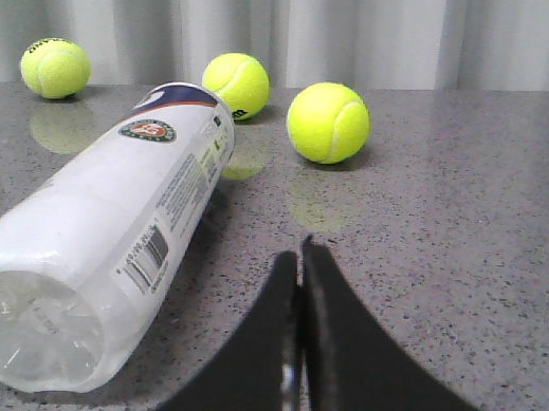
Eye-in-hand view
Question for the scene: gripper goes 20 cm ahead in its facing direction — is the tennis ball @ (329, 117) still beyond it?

Yep.

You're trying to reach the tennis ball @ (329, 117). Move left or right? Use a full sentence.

Compared with the jaws, the tennis ball @ (329, 117) is off to the right.

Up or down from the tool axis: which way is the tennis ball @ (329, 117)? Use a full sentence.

For pointing at the tennis ball @ (329, 117), the required vertical shift in the gripper frame is down.

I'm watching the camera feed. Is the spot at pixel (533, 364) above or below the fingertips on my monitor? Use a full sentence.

The spot at pixel (533, 364) appears below the fingertips in the image.

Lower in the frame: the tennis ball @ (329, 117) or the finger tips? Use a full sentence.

The finger tips are lower in the frame.

